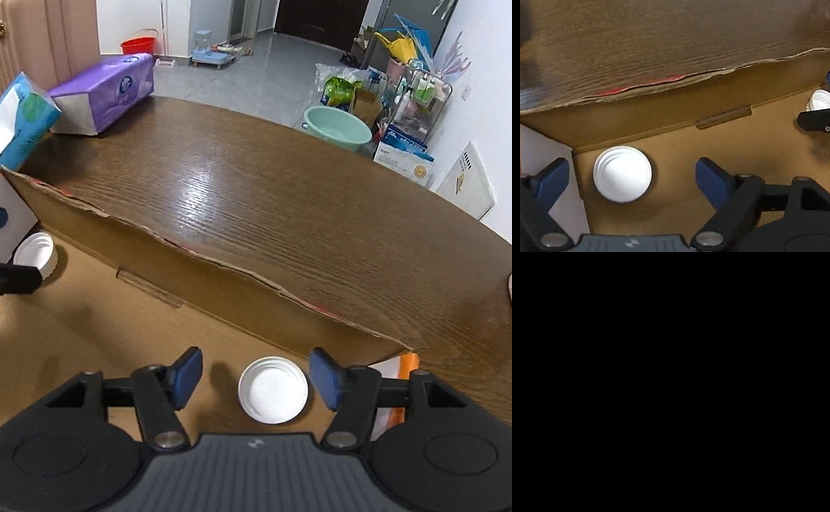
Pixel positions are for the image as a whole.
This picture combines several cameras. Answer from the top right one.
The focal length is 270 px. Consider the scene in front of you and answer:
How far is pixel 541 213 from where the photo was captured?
70 mm

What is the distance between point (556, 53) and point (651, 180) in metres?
0.161

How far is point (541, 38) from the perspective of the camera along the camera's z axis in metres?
0.252

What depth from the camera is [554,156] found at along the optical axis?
16.5 centimetres

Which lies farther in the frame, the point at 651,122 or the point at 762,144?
the point at 762,144

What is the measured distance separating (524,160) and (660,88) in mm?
91

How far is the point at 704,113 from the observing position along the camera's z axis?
0.219 m

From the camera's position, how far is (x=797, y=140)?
0.235 m

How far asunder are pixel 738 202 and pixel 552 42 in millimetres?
251

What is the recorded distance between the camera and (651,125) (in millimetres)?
202

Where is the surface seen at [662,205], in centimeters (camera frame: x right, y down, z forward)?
(-0.8, 5.9, 19.1)

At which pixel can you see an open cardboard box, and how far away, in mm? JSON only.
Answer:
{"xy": [741, 141], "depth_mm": 226}

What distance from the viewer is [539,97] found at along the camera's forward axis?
0.717 ft

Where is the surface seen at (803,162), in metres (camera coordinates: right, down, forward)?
(0.121, 0.036, 0.226)

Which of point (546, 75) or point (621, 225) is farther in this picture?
point (546, 75)

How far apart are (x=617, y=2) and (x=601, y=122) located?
0.636 feet

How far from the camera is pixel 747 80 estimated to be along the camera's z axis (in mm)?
194

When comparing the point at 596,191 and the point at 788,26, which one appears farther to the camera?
the point at 788,26
